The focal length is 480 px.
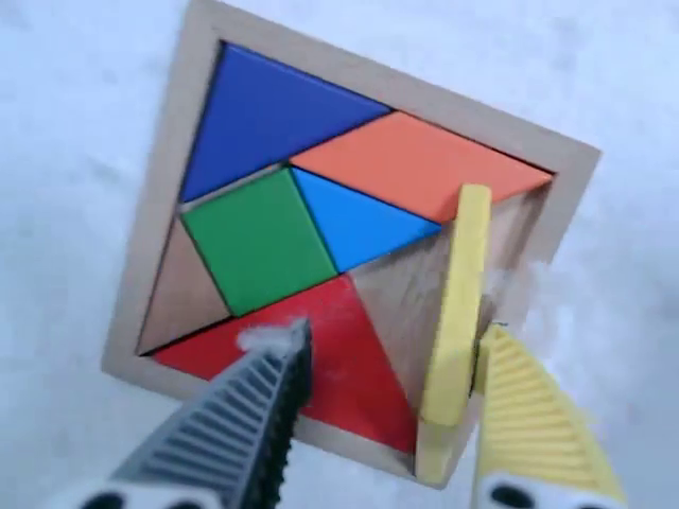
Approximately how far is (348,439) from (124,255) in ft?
0.325

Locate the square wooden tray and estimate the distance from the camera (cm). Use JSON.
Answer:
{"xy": [160, 203], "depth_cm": 15.1}

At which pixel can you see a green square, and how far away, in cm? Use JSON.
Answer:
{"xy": [260, 239], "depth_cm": 14.9}

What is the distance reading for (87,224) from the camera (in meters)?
0.159

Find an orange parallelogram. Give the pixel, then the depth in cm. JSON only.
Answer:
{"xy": [414, 159], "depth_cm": 14.2}

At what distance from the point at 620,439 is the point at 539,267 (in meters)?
0.071

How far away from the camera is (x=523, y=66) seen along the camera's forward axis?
5.74 inches

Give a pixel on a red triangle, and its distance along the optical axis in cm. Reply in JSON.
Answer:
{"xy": [340, 366], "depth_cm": 15.9}

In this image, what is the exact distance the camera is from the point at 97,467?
0.176 meters

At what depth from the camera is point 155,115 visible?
15.2cm

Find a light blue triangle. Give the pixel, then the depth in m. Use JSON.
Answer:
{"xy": [355, 223], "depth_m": 0.145}

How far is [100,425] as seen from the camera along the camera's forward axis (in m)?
0.173

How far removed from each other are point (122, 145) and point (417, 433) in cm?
13.5

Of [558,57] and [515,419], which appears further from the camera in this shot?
[558,57]

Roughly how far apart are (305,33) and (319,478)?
15.1 centimetres

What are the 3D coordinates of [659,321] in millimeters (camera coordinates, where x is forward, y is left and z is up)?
(159, -106, -22)

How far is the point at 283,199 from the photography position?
0.145m

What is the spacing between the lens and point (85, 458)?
175 mm

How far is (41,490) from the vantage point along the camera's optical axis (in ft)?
0.586

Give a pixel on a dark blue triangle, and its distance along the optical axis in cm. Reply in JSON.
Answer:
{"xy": [266, 111], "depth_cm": 14.1}

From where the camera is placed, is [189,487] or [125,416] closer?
[189,487]

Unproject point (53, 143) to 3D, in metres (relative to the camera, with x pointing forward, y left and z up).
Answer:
(0.154, 0.091, 0.036)

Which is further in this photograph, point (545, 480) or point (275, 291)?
point (275, 291)
